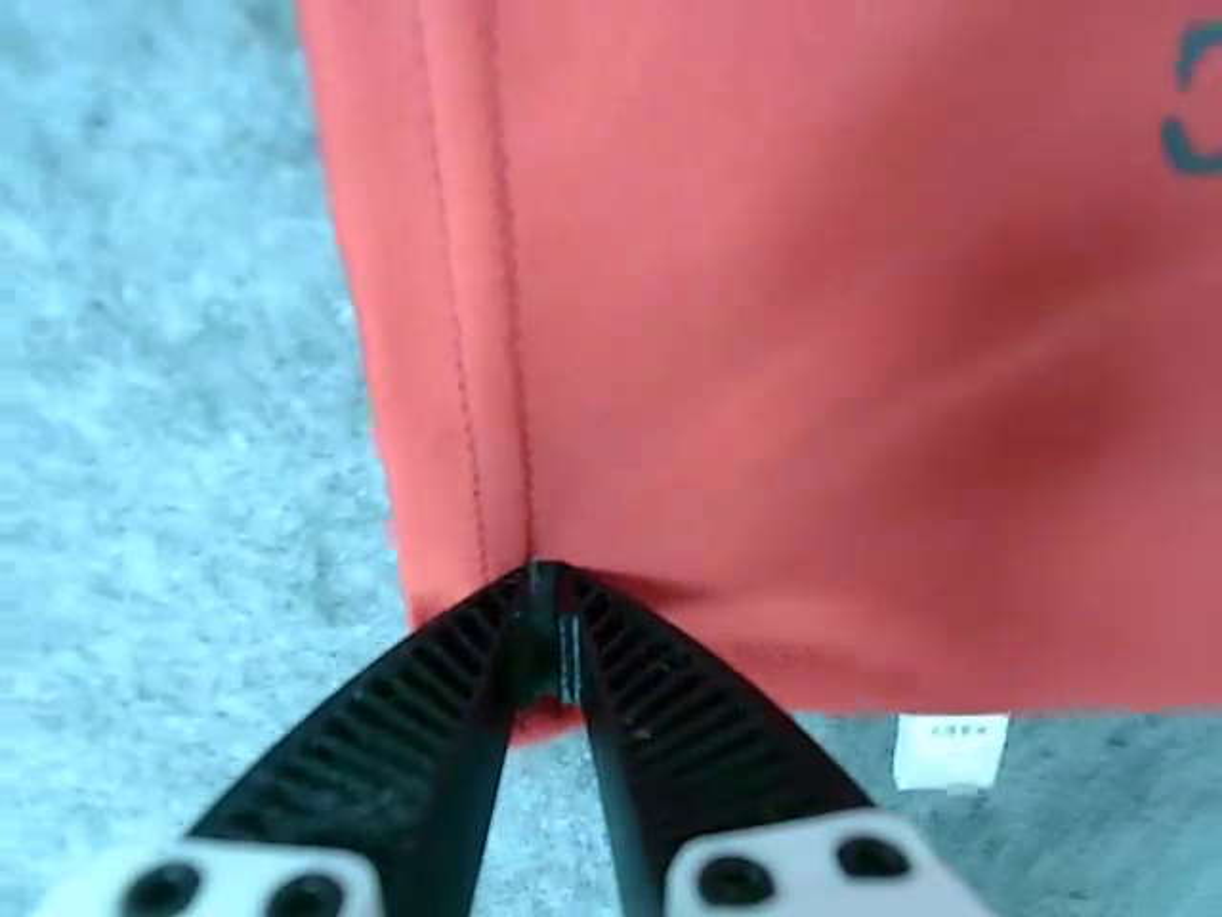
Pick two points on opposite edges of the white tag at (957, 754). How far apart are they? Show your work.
Actual size ≈ 1.8 cm
Edge pixels: (894, 754), (1001, 754)
Size in the image = 1001 − 894 = 107 px
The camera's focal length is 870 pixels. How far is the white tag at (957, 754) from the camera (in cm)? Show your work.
Distance from the camera = focal length × actual size / size in the image = 870 × 1.8 / 107 = 14.6 cm
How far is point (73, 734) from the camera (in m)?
0.142
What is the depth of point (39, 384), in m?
0.108
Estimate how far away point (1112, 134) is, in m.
0.093
